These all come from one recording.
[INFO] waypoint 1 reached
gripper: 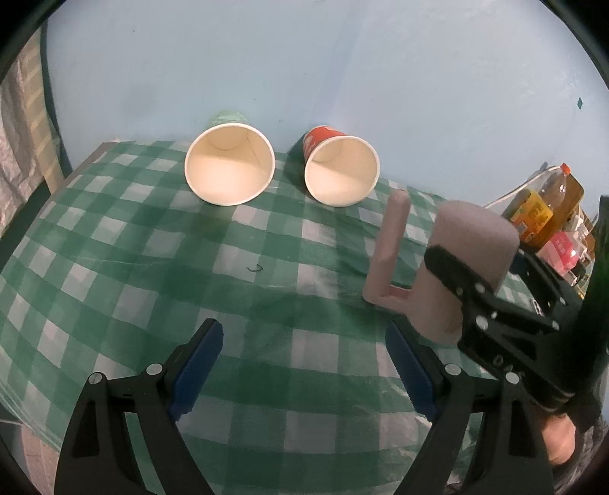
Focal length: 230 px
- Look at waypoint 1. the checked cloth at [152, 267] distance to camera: 16 centimeters
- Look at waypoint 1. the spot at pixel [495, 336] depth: 7 centimeters
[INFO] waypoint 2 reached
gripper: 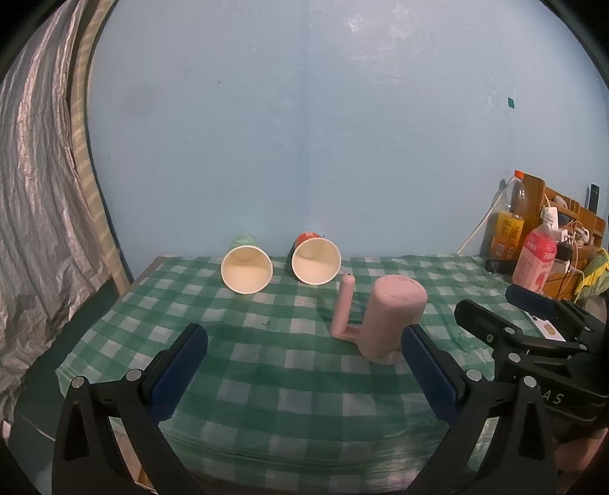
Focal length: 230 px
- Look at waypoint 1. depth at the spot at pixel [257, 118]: 29 centimeters
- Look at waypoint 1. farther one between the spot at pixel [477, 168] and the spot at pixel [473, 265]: The spot at pixel [477, 168]
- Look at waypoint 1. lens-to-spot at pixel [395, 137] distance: 31 centimeters
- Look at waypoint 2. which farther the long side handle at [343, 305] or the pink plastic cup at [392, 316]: The long side handle
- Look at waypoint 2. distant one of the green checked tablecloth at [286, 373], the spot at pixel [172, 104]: The spot at pixel [172, 104]
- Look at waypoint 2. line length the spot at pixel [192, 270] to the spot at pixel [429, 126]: 60 centimeters
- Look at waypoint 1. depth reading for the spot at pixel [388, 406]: 14 centimeters
